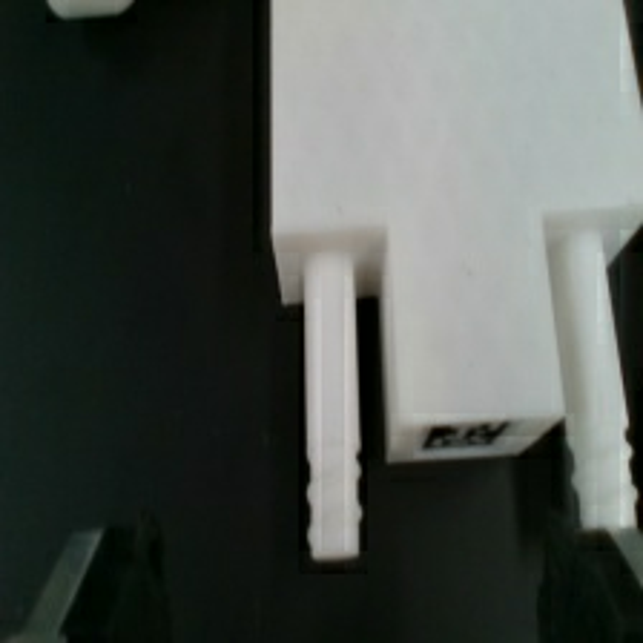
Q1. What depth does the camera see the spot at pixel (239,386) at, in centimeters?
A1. The depth is 14.1 centimeters.

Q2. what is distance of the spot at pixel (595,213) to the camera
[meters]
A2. I'd estimate 0.118 meters.

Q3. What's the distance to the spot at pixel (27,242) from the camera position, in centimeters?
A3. Looks like 15.2 centimeters.

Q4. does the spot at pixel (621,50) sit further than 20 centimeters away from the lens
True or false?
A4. False.

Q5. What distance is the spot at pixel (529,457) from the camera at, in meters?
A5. It's 0.135 meters away.

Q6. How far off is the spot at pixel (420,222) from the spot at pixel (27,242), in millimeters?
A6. Roughly 129 millimeters.

